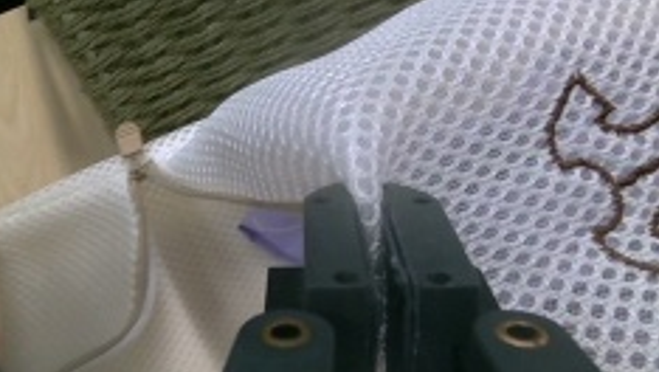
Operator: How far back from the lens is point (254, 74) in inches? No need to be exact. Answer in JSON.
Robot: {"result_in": 12}
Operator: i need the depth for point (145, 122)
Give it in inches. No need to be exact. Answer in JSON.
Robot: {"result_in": 12}
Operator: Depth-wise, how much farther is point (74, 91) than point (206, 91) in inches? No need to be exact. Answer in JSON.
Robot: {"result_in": 3}
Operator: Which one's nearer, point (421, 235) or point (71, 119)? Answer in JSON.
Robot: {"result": "point (421, 235)"}
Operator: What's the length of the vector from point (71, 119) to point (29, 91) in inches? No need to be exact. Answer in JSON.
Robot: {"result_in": 2}
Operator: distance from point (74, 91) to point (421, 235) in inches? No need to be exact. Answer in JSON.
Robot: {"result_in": 14}
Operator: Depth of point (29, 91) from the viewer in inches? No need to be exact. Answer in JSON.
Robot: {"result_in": 16}
